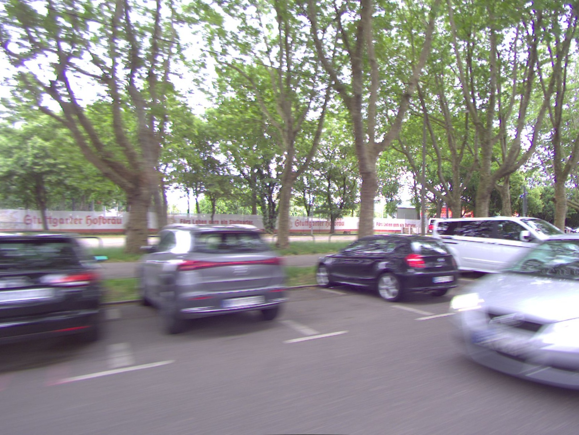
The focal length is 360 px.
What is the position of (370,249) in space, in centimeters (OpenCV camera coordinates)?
(195, 74, 847)

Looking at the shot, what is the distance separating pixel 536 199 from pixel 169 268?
75.1 metres

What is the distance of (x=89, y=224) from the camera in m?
35.7

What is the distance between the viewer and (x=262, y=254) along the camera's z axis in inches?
217

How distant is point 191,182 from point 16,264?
3702 centimetres

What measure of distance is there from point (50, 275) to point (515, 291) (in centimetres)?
523

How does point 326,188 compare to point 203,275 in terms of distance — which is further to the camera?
point 326,188

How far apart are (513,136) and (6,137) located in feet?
114

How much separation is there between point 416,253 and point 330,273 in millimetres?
2936

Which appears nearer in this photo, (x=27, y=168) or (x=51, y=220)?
(x=27, y=168)

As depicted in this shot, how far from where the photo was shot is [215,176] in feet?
122

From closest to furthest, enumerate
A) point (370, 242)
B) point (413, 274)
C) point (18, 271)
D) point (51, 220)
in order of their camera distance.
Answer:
point (18, 271)
point (413, 274)
point (370, 242)
point (51, 220)

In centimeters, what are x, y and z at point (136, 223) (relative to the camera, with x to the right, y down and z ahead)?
(-664, 25, 1600)

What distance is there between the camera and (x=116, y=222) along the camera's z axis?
36.8 metres

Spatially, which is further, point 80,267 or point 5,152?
point 5,152

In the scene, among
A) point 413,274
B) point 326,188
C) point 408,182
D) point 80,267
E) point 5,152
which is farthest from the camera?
point 408,182

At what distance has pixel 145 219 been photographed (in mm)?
16383

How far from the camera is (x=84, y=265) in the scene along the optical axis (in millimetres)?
4445

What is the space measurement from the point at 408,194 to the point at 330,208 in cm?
3023

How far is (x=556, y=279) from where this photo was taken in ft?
12.7

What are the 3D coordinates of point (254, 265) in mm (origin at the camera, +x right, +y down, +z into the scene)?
(-512, 685, 5315)

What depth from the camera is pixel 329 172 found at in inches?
1768

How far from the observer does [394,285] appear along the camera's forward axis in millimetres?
7362
